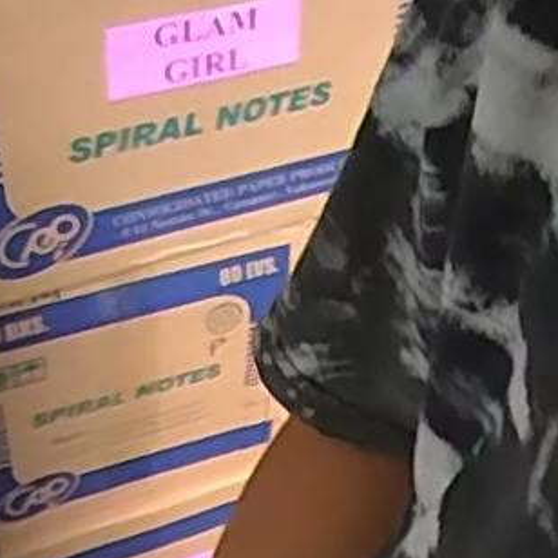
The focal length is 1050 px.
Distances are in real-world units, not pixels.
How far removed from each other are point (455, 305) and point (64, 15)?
0.444 meters

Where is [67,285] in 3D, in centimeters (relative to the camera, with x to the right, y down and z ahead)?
(-15.3, 0.5, 75.0)

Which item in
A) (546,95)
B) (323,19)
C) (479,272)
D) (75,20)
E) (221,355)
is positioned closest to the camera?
(546,95)

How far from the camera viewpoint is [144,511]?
38.40 inches

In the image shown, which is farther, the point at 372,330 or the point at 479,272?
the point at 372,330

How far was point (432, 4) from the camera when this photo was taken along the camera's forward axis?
0.820 ft

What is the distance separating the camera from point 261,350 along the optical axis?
34.8cm

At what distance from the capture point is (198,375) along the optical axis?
0.897m

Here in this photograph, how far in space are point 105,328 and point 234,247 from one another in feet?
0.391

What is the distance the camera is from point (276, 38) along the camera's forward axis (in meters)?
0.700

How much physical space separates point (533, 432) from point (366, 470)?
0.482 feet

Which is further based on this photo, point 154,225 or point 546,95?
point 154,225

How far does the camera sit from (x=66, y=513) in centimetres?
93.0

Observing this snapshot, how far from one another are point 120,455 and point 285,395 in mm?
606

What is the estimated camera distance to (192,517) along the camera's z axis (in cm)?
100.9

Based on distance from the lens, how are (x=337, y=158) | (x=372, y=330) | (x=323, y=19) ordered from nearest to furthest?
(x=372, y=330), (x=323, y=19), (x=337, y=158)

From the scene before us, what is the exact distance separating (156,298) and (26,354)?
11.0 centimetres

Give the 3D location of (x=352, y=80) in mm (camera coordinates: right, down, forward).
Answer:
(52, -141, 752)

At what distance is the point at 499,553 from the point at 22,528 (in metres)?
0.783

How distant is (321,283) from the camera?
31.1cm

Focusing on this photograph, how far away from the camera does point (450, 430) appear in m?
0.261

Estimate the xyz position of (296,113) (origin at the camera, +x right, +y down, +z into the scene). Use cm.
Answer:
(1.2, -11.7, 74.4)
